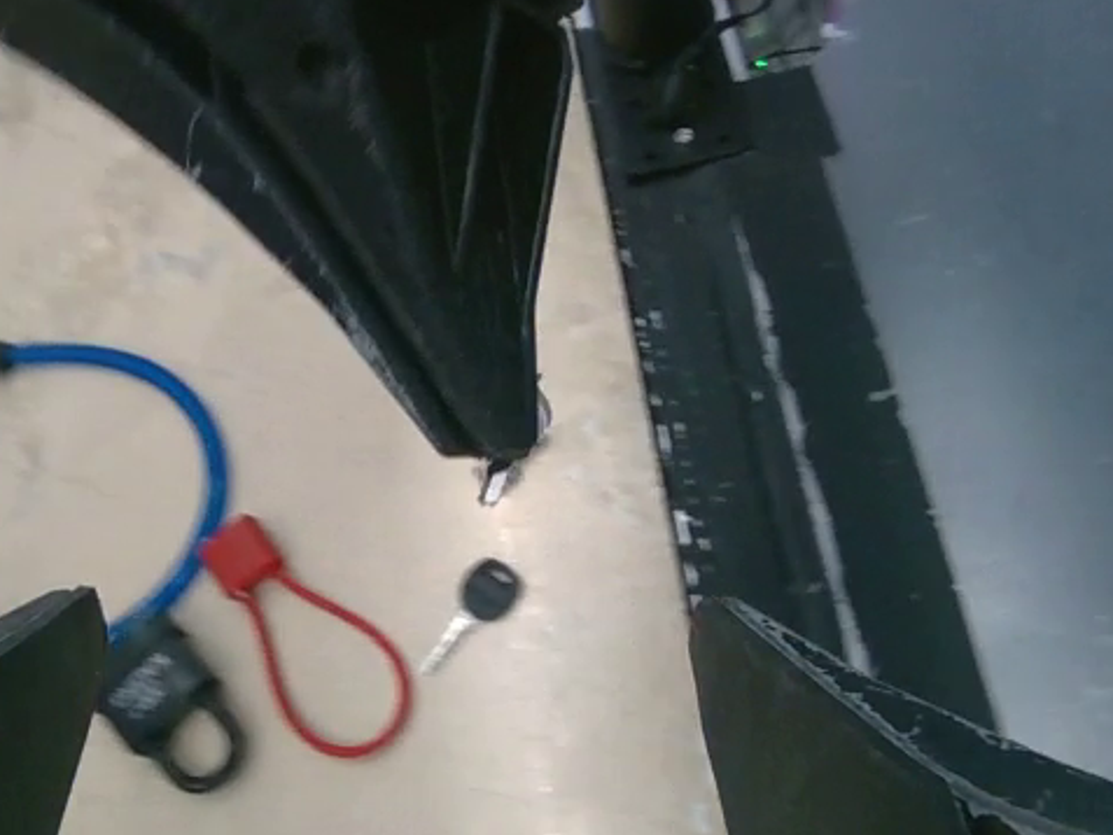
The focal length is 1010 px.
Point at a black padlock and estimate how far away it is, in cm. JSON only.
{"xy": [159, 682], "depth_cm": 47.7}
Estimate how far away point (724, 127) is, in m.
0.55
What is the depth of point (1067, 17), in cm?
53.2
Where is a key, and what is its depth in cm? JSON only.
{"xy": [491, 588], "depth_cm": 47.8}
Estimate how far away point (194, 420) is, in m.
0.56
